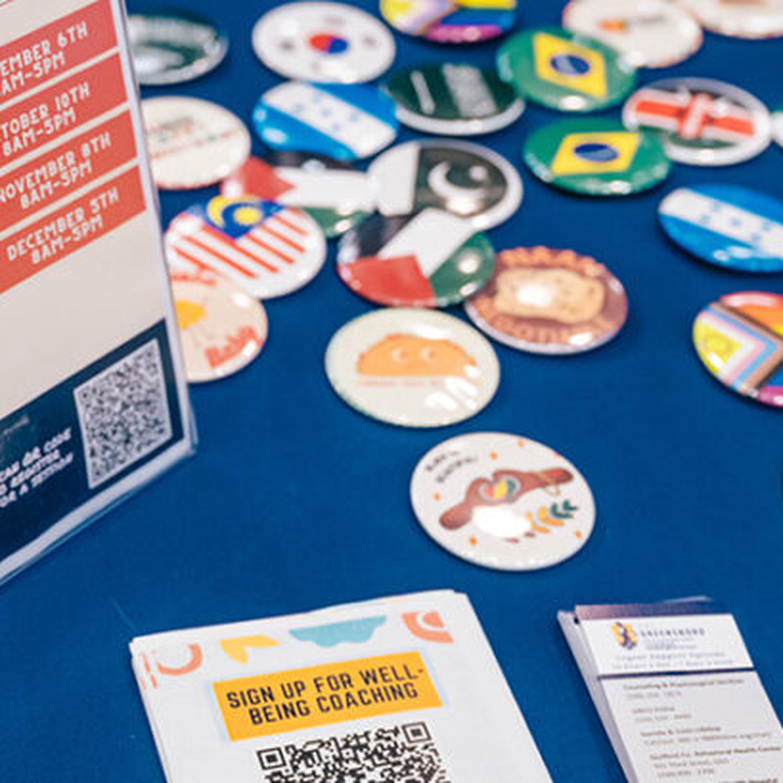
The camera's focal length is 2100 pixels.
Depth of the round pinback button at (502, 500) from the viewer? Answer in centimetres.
63.7 centimetres
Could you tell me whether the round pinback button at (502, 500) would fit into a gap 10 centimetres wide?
Yes
